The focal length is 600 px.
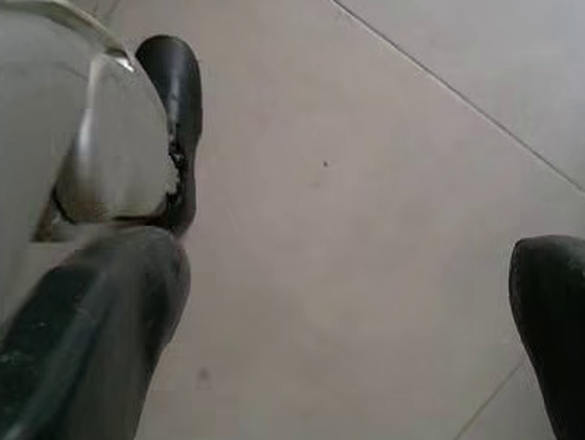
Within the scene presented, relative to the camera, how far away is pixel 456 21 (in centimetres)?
61.0

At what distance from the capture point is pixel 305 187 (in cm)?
63.2

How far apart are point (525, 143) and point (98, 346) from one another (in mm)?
645

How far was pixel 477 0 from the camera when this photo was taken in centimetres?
60.7

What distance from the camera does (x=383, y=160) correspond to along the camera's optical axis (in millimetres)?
634

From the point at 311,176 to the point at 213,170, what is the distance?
0.104 m

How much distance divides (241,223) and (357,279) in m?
0.142

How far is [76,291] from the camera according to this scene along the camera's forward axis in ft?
0.225

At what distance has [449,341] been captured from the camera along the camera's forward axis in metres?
0.679

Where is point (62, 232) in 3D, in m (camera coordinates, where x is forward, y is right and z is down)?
(0.244, -0.095, 0.005)

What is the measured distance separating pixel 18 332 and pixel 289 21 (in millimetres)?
577

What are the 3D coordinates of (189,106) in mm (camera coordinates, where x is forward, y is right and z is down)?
(580, -101, -111)

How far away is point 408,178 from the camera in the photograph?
639 millimetres

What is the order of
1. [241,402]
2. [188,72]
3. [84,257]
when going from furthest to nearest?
[241,402] → [188,72] → [84,257]

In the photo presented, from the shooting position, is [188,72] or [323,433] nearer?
[188,72]

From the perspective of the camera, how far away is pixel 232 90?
0.609 metres

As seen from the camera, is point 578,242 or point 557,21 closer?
point 578,242

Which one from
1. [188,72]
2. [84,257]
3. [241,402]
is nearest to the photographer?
[84,257]

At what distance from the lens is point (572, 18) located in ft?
2.019

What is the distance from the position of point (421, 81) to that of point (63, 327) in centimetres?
60.0

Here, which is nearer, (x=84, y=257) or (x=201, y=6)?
(x=84, y=257)

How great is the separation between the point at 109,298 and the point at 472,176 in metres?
0.615

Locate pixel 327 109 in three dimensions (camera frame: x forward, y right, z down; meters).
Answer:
(0.619, 0.036, -0.115)
